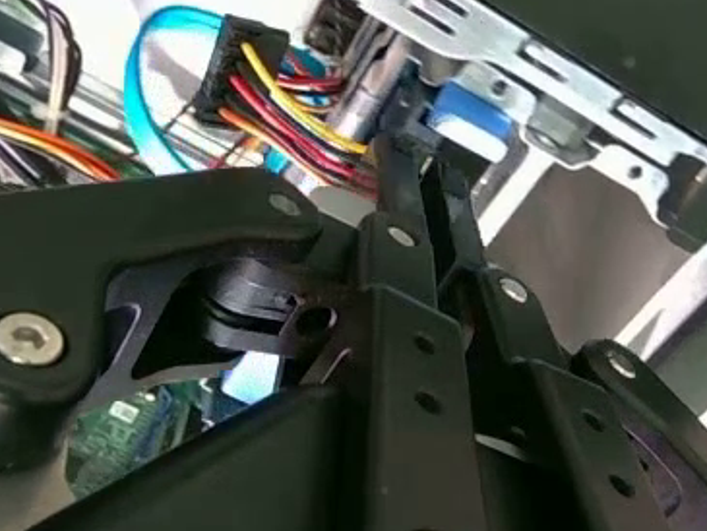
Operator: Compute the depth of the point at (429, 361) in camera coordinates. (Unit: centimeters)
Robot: 9.0 centimeters.
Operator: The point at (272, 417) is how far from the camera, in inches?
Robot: 3.2 inches.
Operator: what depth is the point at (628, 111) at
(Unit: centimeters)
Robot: 14.7 centimeters.
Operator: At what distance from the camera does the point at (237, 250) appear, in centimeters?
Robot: 10.4 centimeters.
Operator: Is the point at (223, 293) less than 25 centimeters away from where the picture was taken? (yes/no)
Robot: Yes.
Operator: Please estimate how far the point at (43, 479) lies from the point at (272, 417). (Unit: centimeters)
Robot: 2.3 centimeters.
